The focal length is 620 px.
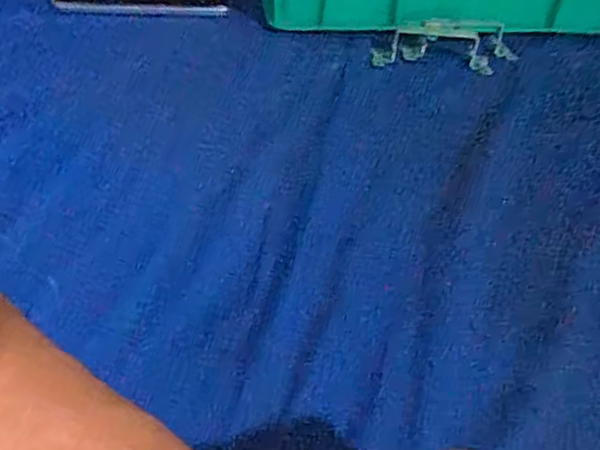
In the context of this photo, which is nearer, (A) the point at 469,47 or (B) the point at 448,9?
(A) the point at 469,47

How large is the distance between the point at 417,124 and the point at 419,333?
267 millimetres

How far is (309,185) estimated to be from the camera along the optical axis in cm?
69.0

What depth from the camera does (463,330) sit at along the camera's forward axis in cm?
76.1

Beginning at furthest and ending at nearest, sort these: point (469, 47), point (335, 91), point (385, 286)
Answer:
point (385, 286) > point (335, 91) > point (469, 47)

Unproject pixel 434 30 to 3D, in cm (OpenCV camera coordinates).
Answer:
(11.5, -16.6, 53.0)

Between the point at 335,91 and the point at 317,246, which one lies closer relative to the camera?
the point at 335,91

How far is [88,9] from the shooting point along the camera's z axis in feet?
1.831

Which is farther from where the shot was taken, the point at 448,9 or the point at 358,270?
the point at 358,270

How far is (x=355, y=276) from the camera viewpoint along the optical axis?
73.9 centimetres

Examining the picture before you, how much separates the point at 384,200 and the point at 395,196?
0.044 feet

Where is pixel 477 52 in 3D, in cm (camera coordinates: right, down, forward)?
(15.8, -15.4, 55.5)

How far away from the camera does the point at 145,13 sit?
562mm

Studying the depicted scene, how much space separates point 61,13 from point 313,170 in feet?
0.943

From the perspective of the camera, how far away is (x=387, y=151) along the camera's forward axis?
2.139 ft

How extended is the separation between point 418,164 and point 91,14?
35.1 centimetres

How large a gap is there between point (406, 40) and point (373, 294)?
0.315m

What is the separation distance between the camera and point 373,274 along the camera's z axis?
2.409 ft

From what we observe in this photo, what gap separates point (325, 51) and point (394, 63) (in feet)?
0.209

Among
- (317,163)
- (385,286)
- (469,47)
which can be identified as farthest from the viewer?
(385,286)

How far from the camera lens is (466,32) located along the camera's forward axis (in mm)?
535

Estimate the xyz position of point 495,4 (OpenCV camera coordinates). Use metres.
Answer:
(0.192, -0.217, 0.612)

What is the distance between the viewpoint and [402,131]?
2.080ft
